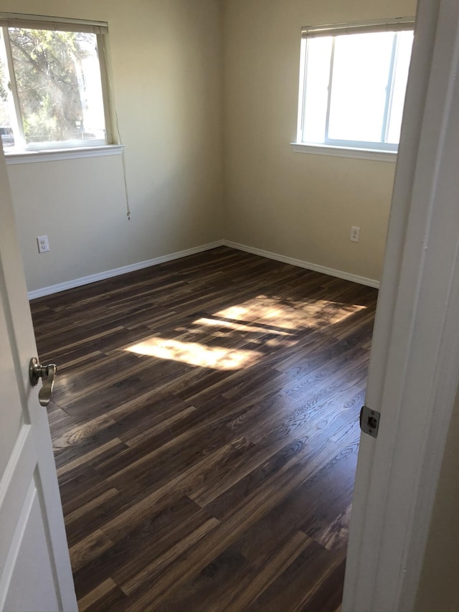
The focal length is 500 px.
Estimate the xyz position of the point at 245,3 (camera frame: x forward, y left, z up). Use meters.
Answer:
(4.15, -0.13, 2.53)

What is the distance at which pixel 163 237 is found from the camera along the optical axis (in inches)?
181

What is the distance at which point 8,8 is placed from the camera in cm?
315

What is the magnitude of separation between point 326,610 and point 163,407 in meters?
1.23

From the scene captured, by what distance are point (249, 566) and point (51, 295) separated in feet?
9.22

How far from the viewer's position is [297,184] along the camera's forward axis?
4.27m

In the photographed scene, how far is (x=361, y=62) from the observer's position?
3.63 metres

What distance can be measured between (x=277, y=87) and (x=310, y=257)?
4.78 ft

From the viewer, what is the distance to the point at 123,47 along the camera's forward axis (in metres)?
3.79

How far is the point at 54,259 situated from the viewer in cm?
386

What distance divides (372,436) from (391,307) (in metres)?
0.25

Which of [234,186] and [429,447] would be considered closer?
[429,447]

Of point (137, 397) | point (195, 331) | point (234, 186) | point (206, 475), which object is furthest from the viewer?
point (234, 186)

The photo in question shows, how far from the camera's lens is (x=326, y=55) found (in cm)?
381

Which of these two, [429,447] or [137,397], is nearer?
[429,447]

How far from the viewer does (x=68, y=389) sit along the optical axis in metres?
2.66

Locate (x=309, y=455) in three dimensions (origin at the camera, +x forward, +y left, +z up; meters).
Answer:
(2.17, -0.35, -0.65)

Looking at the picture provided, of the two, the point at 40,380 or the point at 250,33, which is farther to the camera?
the point at 250,33

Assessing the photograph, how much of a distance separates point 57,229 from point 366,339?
2.42m

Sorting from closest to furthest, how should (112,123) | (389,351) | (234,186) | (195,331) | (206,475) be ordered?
(389,351) < (206,475) < (195,331) < (112,123) < (234,186)

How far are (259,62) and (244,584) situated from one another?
3.94 metres

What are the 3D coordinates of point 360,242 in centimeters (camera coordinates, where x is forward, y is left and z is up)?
(401, -106, 51)

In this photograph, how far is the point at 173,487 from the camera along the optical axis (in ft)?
6.55
